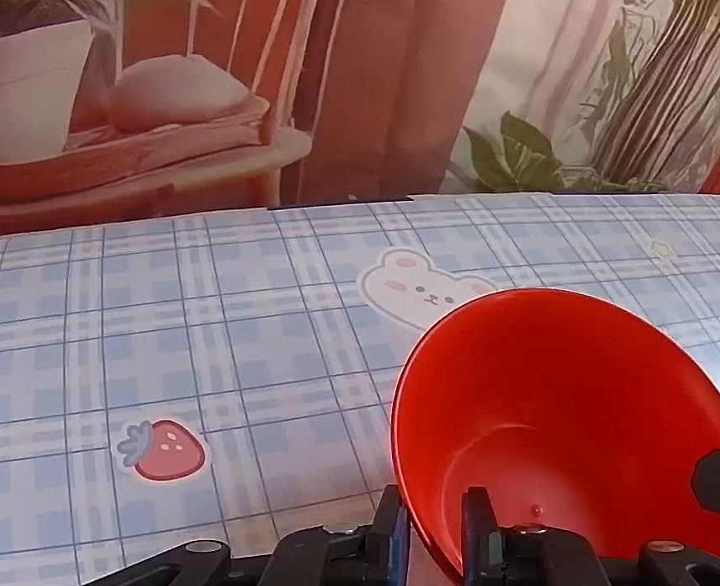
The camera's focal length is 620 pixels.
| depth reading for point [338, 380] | 10 inches |
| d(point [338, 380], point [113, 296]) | 4 inches |
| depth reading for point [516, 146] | 19 inches |
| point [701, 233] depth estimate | 15 inches |
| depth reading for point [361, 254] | 12 inches |
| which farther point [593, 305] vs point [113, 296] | point [113, 296] |
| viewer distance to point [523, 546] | 4 inches |
